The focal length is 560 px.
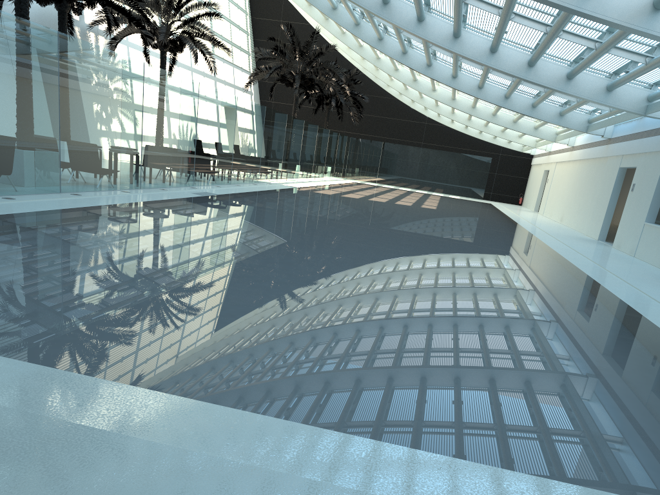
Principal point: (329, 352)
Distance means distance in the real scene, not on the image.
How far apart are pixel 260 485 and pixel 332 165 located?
32.8m

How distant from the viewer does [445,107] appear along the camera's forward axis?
30.6 metres

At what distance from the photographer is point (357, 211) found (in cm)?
1599

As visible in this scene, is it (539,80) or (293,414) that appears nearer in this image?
(293,414)

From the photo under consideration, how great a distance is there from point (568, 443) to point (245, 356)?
2.14m

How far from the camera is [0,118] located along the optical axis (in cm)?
860

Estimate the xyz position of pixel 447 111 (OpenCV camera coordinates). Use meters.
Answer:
(6.41, -13.13, 30.63)

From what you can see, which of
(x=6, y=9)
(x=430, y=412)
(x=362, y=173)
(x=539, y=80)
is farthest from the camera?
(x=362, y=173)

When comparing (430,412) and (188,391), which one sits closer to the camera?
(188,391)

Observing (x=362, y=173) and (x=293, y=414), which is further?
(x=362, y=173)

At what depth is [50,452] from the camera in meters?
2.38

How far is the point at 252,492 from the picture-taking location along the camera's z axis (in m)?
2.32

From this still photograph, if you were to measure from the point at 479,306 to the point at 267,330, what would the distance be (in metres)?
2.99

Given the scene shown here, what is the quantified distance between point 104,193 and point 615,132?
1613 cm

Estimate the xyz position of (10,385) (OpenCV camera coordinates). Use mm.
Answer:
(-1687, 174, 2968)

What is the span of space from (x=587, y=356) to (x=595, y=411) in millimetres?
1424

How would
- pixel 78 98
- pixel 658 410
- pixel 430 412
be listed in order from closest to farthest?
pixel 430 412
pixel 658 410
pixel 78 98

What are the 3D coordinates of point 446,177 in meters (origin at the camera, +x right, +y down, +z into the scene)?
(7.58, -11.36, 36.60)

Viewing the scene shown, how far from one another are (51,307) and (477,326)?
384 cm

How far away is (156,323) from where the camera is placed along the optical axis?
14.1ft

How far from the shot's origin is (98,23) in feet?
65.4

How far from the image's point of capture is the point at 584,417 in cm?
373

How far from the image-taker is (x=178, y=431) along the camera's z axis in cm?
275
